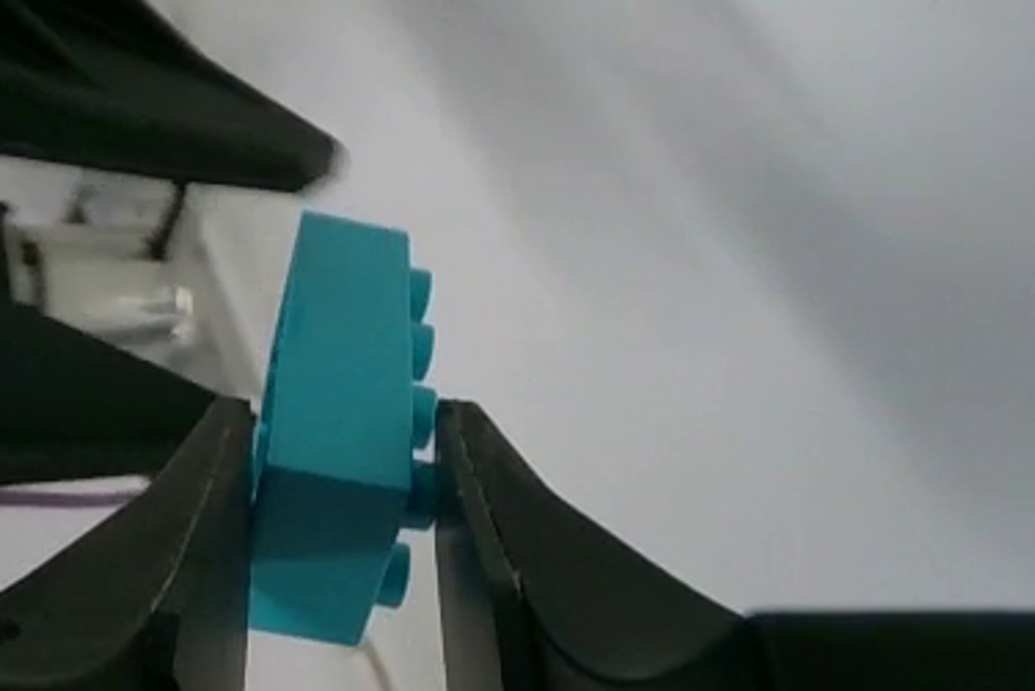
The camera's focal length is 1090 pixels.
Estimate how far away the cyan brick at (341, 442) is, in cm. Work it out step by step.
Actual size: about 6.4 cm
Endpoints: (308, 640), (377, 228)
Apparent size = sqrt((377 - 308)^2 + (640 - 228)^2) = 418 px
Distance from the camera = focal length * actual size / apparent size = 1090 * 6.4 / 418 = 16.7 cm
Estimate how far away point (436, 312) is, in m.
0.431
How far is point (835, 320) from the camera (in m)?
0.304
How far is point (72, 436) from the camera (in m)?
0.174
